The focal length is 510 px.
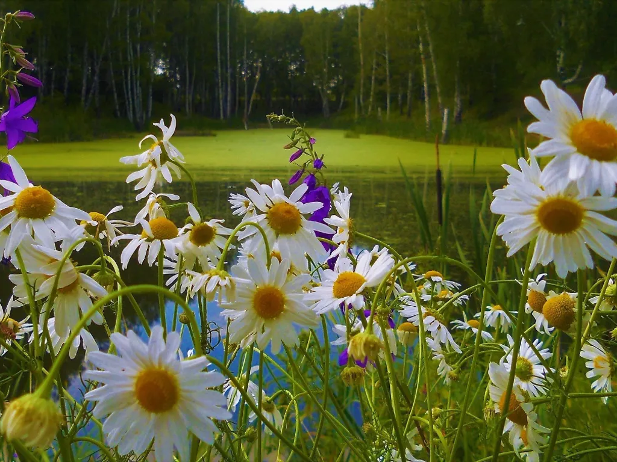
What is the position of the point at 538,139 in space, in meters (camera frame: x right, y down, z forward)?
(1.67, -0.66, 3.75)

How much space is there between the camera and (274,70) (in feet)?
20.5

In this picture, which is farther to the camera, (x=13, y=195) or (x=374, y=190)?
(x=374, y=190)

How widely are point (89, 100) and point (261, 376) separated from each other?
5924mm

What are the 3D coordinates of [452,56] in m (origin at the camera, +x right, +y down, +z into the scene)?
(1.46, -1.77, 5.19)

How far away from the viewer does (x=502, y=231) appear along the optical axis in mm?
237

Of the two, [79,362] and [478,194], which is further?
[478,194]

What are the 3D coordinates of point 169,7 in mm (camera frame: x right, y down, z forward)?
(-1606, -2588, 5781)

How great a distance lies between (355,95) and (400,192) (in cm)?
416

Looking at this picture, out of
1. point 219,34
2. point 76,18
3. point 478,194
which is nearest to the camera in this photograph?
point 478,194

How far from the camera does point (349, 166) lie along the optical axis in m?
3.70

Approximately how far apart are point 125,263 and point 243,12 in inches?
270

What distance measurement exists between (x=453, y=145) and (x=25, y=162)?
12.6ft

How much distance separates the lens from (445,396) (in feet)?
2.75

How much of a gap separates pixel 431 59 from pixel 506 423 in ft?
18.7

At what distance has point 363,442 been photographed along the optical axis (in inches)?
14.8

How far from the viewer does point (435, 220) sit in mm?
2507

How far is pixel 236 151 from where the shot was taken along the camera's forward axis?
4.22 metres

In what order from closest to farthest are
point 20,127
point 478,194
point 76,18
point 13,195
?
1. point 13,195
2. point 20,127
3. point 478,194
4. point 76,18

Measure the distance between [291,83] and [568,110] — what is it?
6058 millimetres

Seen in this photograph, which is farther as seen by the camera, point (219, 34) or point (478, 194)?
point (219, 34)

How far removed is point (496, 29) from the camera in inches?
202

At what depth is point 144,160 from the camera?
43cm
